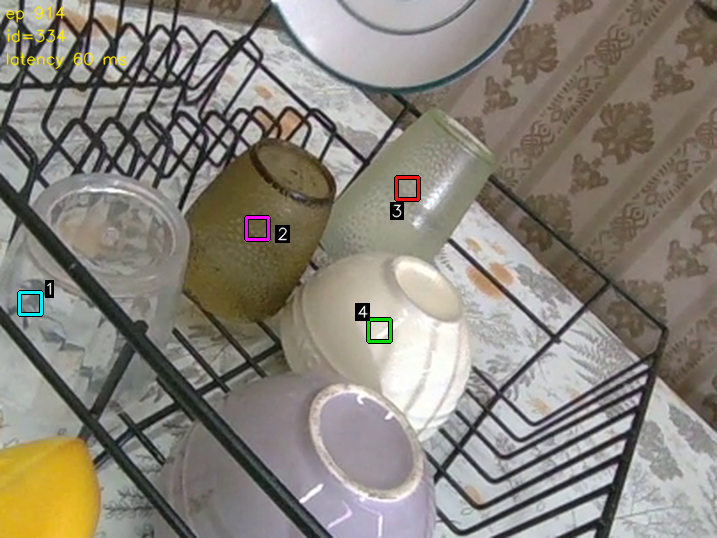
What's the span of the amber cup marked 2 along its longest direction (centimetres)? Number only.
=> 9.8
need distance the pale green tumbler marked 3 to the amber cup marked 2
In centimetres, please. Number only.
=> 12.8
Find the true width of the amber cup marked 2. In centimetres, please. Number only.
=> 6.5
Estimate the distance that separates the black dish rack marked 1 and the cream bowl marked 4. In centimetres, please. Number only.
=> 16.0
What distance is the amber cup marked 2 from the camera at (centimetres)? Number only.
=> 33.9
